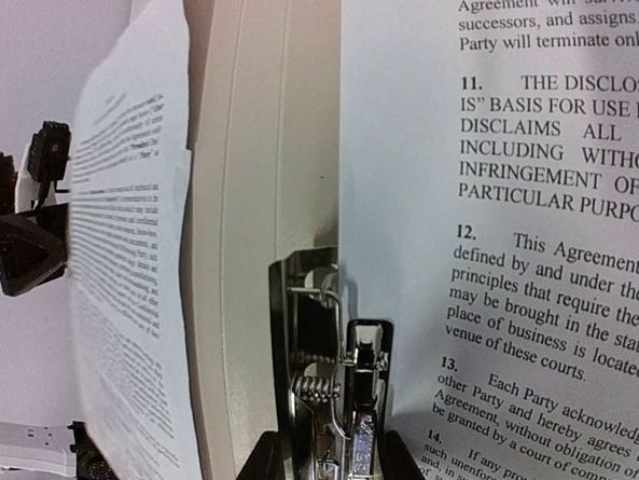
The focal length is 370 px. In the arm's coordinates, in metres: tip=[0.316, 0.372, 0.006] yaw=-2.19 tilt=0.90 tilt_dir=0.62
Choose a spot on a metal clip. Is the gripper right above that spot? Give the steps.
Metal clip: pixel (329, 369)
Spot straight below the gripper: (331, 445)
Offset right in the picture ≈ -0.006 m
Offset up in the picture ≈ 0.020 m
Picture right, in the arm's axes = (cos(yaw), sin(yaw)) = (cos(-2.19), sin(-2.19)) = (-0.580, -0.814)
Picture up, in the arm's axes = (-sin(yaw), cos(yaw)) = (0.814, -0.580)
Move = offset right × picture right + offset up × picture up = -0.006 × (-0.580, -0.814) + 0.020 × (0.814, -0.580) = (0.020, -0.007) m
Target = tip + move = (0.316, 0.372) + (0.020, -0.007) = (0.336, 0.365) m
Length of the move = √(0.020² + (-0.007)²) = 0.021 m
Lined up (within 0.02 m)? 0.021 ≥ 0.02, so no
